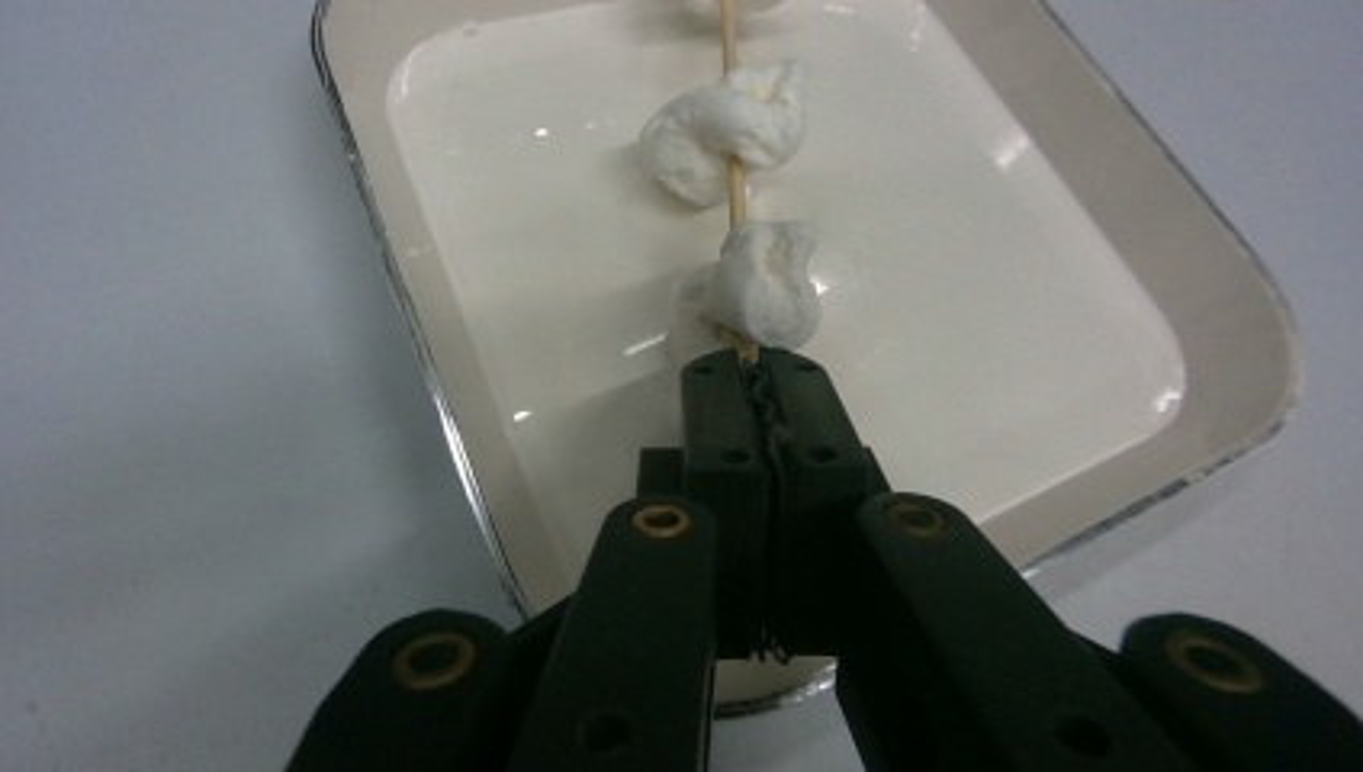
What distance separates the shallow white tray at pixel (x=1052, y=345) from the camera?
about 5.4 in
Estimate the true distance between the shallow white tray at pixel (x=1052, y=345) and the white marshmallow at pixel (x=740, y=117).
about 3.2 in
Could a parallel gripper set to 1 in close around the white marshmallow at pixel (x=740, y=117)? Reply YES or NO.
YES
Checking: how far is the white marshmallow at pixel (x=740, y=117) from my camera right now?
about 4.0 in
